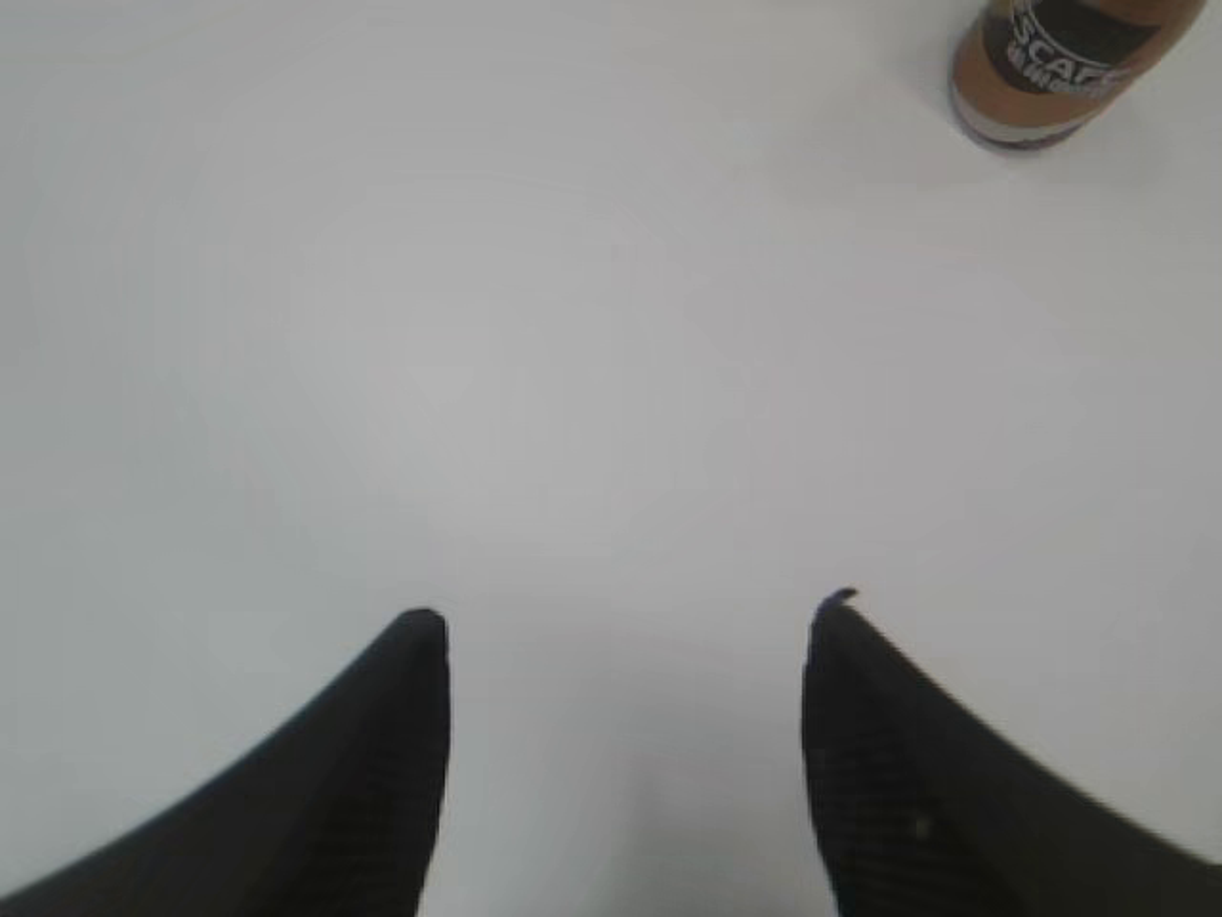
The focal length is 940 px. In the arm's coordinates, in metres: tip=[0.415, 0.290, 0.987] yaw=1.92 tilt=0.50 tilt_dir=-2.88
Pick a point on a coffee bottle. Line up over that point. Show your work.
Coffee bottle: pixel (1041, 65)
Where the gripper would land: (589, 594)
Gap right in the image ≈ 0.145 m
Gap up in the image ≈ 0.175 m
Image right, in the arm's axes = (cos(yaw), sin(yaw)) = (cos(1.92), sin(1.92)) = (-0.342, 0.940)
Image up, in the arm's axes = (-sin(yaw), cos(yaw)) = (-0.940, -0.342)
Move = gap right · image right + gap up · image up = 0.145 · (-0.342, 0.940) + 0.175 · (-0.940, -0.342) = (-0.214, 0.076) m
New position = tip + move = (0.415, 0.290) + (-0.214, 0.076) = (0.201, 0.366) m
Length of the move = √((-0.214)² + 0.076²) = 0.227 m
Lined up before moving (within 0.02 m)? 0.227 ≥ 0.02, so no
